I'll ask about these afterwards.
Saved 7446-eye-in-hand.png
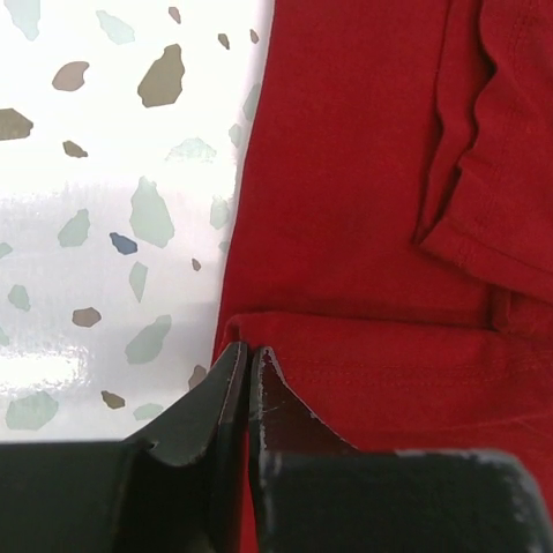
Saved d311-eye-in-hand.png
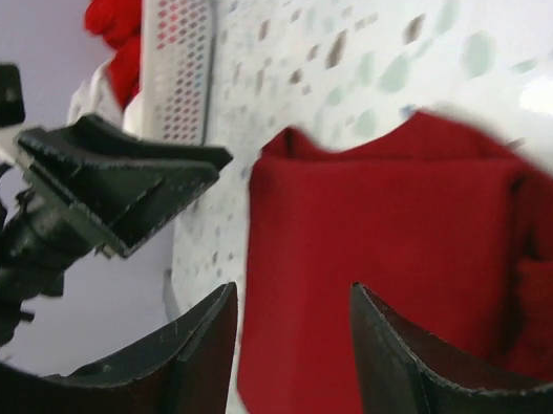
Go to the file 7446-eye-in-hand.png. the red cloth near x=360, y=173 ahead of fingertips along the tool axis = 0.07 m
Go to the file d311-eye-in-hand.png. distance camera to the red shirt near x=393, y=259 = 0.20 m
